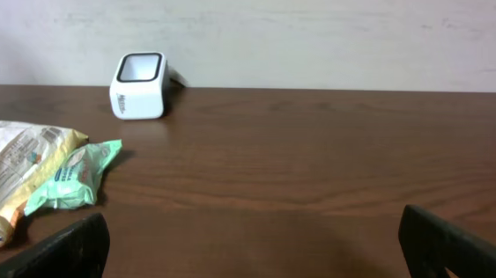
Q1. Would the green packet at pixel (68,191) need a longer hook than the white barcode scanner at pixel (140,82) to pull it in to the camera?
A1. No.

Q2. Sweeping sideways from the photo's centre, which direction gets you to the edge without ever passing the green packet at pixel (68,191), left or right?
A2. Right.

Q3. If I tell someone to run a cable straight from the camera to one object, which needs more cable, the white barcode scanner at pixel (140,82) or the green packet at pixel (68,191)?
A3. The white barcode scanner.

